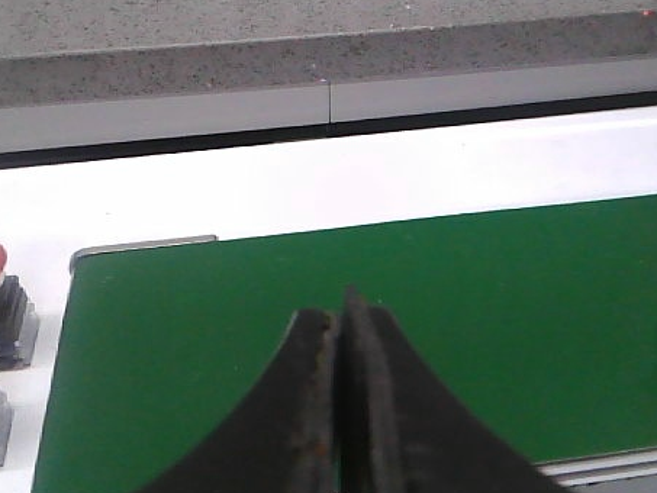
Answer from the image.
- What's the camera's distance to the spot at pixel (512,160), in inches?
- 21.5 in
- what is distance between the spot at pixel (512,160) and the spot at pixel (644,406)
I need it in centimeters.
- 26.2 cm
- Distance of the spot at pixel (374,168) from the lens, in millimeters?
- 543 mm
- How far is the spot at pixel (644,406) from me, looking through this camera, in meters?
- 0.324 m
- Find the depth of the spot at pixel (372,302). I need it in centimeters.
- 36.8 cm
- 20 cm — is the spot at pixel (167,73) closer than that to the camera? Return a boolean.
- false
